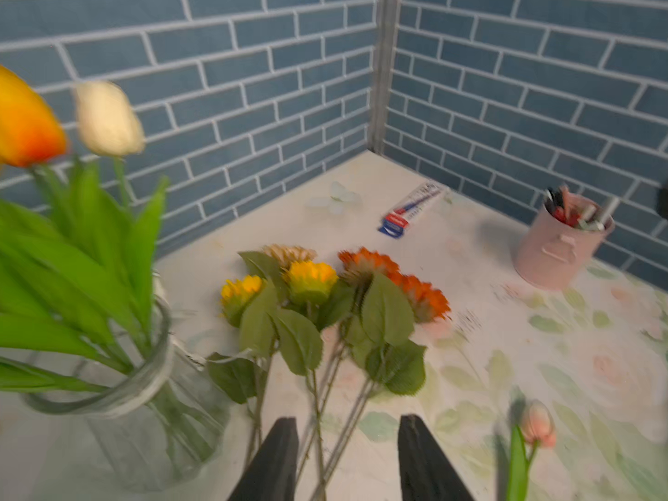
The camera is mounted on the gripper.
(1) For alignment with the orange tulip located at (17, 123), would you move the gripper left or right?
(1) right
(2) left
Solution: 2
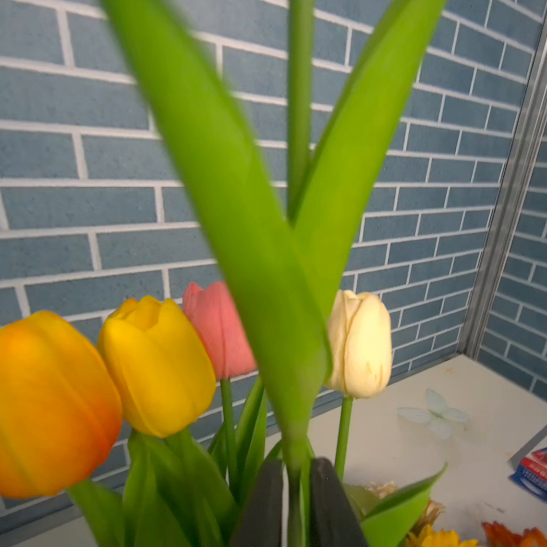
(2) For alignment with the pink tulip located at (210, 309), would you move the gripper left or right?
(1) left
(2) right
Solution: 1
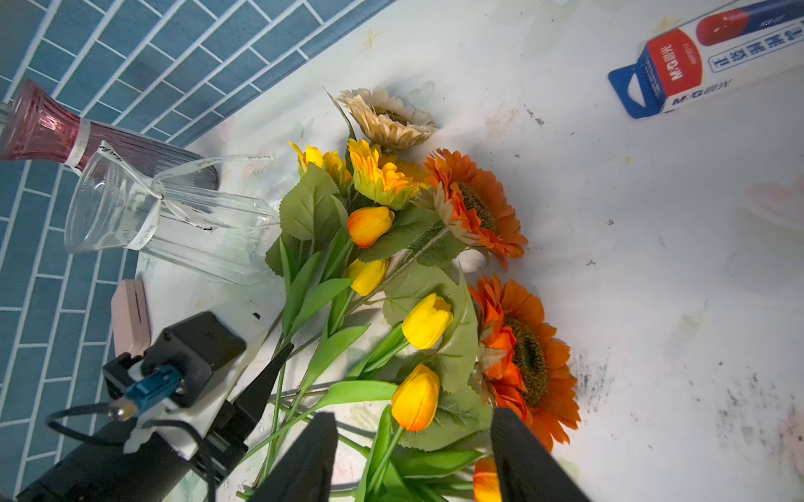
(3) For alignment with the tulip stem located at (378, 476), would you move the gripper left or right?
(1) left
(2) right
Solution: 1
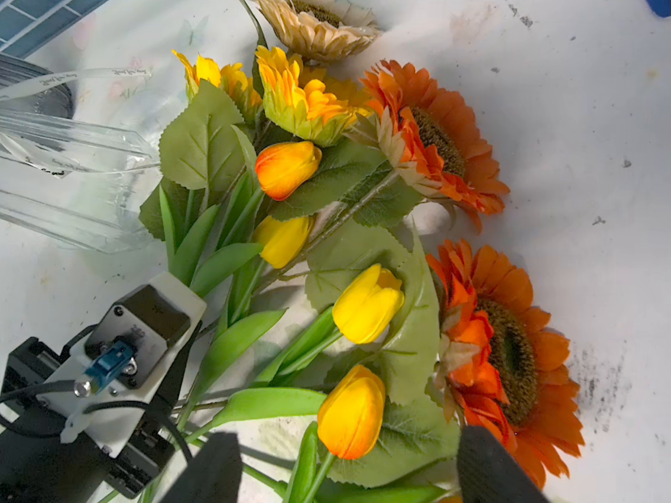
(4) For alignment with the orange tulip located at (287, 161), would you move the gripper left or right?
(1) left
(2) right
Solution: 1
